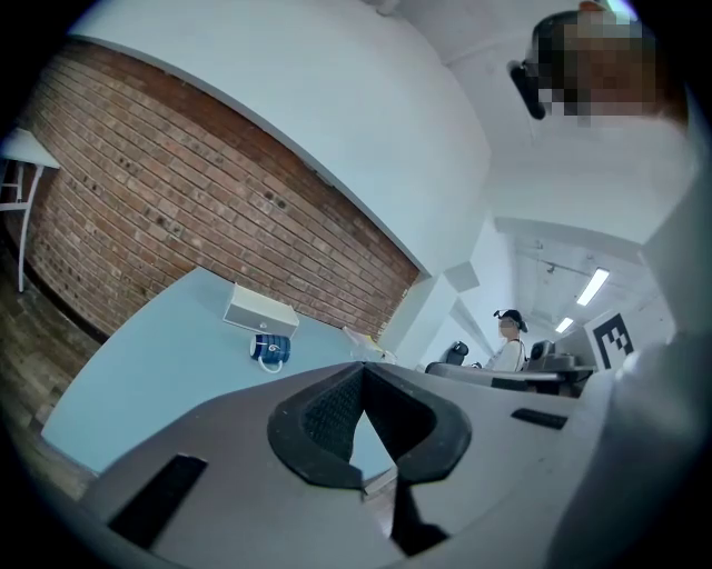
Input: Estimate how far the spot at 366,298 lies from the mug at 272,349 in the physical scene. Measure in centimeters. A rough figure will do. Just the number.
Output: 78
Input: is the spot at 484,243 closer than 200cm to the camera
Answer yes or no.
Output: Yes
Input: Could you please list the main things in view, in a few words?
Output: Table, mug, white box, brick wall, people, gripper
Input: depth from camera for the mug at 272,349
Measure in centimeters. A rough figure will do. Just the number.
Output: 38
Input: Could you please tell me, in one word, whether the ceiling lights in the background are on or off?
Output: On
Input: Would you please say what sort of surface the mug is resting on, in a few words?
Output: A pale blue tabletop
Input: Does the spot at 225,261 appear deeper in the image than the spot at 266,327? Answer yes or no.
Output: Yes
